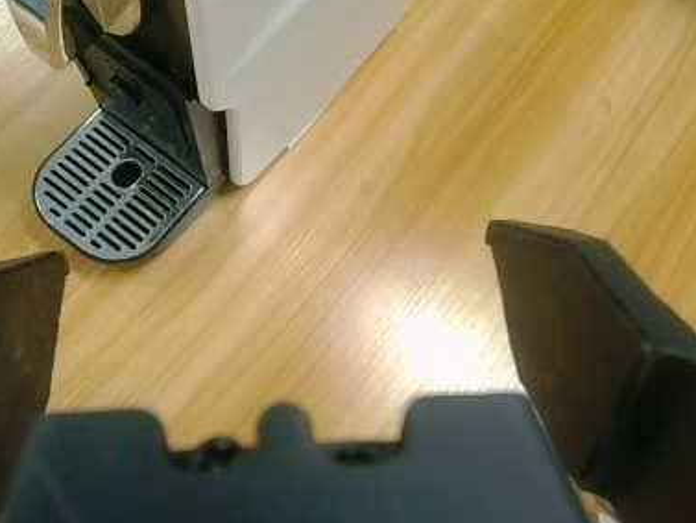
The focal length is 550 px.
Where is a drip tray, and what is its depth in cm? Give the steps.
Pixel: (111, 193)
Edge pixels: (55, 151), (165, 236)
Apparent size = √((165 - 55)² + (236 - 151)²) = 139 px
Physical size ≈ 8.3 cm
Distance = focal length × physical size / apparent size = 550 × 8.3 / 139 = 32.8 cm
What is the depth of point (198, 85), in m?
0.22
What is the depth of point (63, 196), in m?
0.32
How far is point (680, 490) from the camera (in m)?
0.08
